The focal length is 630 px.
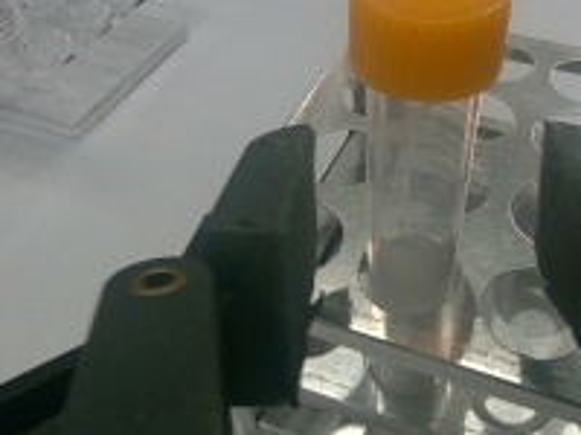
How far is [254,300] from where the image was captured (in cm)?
7.8

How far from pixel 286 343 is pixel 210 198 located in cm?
16.2

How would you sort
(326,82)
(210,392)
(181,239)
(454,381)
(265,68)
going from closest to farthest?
(210,392) < (454,381) < (326,82) < (181,239) < (265,68)

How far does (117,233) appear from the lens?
0.760ft

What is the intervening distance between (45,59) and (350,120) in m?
0.151

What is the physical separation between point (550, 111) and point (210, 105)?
16.6 centimetres

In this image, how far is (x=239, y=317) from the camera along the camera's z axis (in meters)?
0.079

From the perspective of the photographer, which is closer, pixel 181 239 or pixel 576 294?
pixel 576 294

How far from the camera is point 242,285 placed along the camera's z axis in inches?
3.08

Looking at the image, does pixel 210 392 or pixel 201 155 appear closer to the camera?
pixel 210 392

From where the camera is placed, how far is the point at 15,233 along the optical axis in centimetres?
23.8

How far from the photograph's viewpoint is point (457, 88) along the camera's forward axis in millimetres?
77

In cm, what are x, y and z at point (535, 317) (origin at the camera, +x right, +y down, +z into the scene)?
(4.2, 1.7, 10.3)

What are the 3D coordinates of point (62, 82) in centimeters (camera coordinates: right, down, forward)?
(-9.5, -5.7, 27.9)

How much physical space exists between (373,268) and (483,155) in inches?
1.60

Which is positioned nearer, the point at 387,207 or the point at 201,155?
the point at 387,207

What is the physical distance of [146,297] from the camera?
0.072 metres

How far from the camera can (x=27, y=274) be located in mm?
225

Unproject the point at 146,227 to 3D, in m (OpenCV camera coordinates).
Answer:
(-0.049, 0.003, 0.232)

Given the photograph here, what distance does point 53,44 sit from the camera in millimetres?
253

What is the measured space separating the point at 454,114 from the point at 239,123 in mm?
187

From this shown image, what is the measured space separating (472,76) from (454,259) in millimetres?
40

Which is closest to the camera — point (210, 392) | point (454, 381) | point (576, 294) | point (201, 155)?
point (210, 392)
